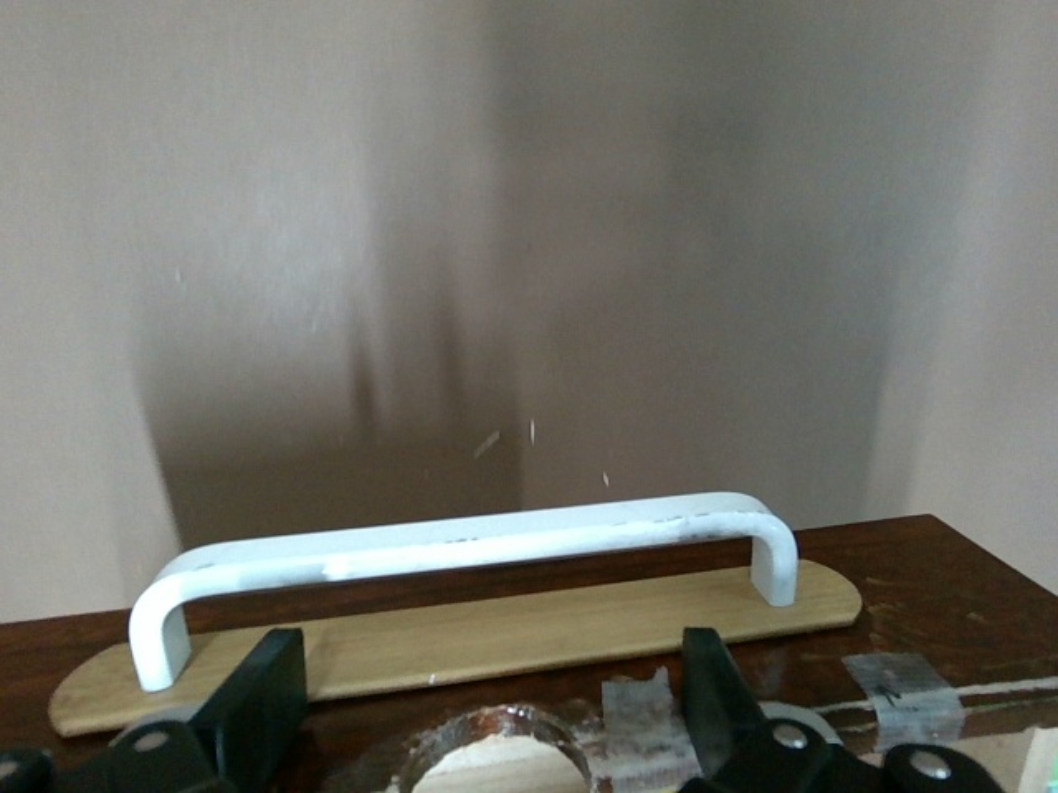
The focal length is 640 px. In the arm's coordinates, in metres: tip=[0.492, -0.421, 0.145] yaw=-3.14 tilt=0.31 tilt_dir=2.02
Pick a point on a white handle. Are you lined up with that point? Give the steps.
White handle: at (225, 569)
Spot straight below the gripper: (493, 645)
Error right in the image ≈ -0.061 m
Error up in the image ≈ 0.028 m
Image right, in the arm's axes = (cos(yaw), sin(yaw)) = (cos(-3.14), sin(-3.14)) = (-1.000, -0.002)
Image up, in the arm's axes = (-sin(yaw), cos(yaw)) = (0.002, -1.000)
Move = error right × image right + error up × image up = -0.061 × (-1.000, -0.002) + 0.028 × (0.002, -1.000) = (0.061, -0.028) m
Goal = tip + move = (0.492, -0.421) + (0.061, -0.028) = (0.553, -0.449) m
Length of the move = √(0.061² + (-0.028)²) = 0.067 m
Lined up (within 0.02 m)? 0.067 ≥ 0.02, so no
